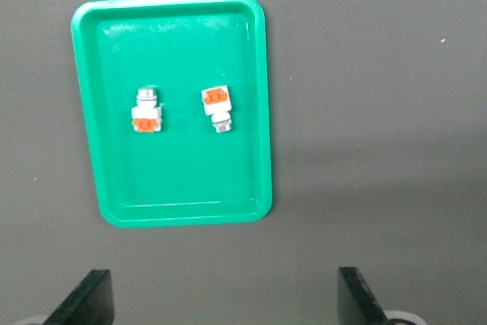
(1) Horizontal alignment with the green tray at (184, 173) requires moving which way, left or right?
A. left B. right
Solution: A
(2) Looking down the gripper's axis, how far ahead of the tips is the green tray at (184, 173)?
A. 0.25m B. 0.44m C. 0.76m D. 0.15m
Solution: B
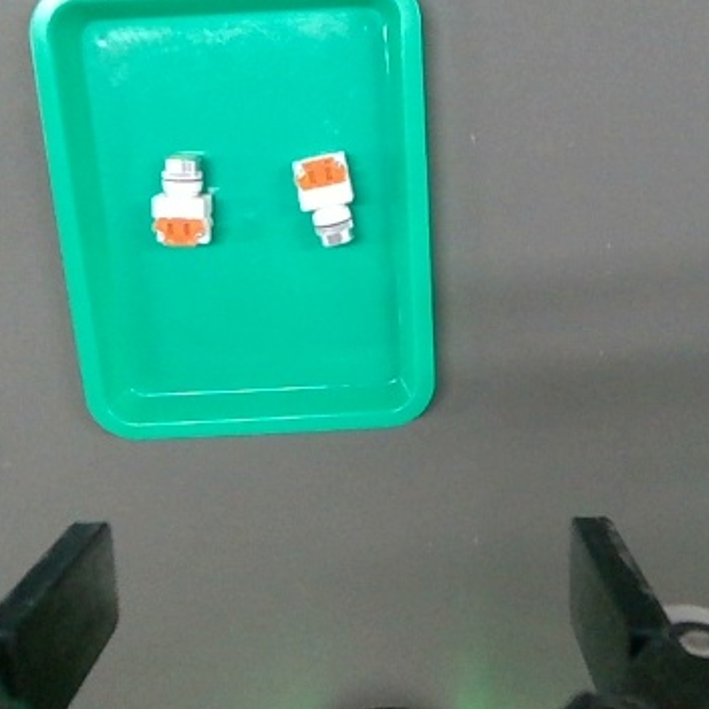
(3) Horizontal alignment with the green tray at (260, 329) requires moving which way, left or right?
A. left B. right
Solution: A
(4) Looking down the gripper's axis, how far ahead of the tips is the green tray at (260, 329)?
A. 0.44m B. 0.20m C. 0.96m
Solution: A
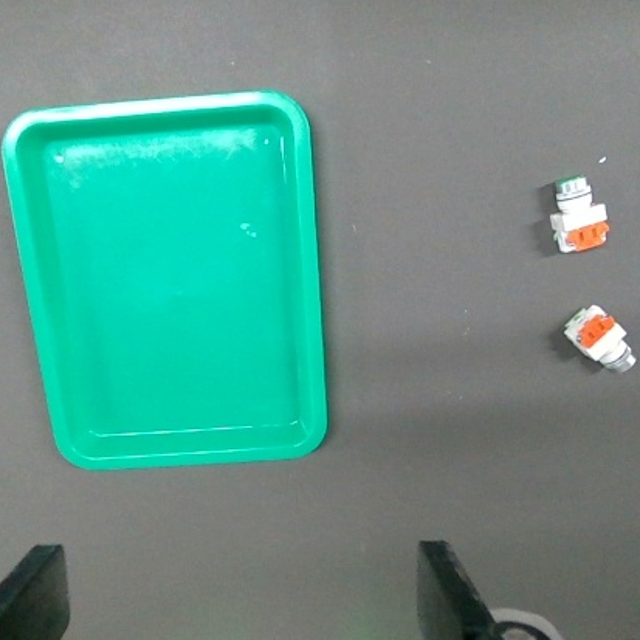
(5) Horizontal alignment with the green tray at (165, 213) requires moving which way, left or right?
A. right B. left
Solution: B
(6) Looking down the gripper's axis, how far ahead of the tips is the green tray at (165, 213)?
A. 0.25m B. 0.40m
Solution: B
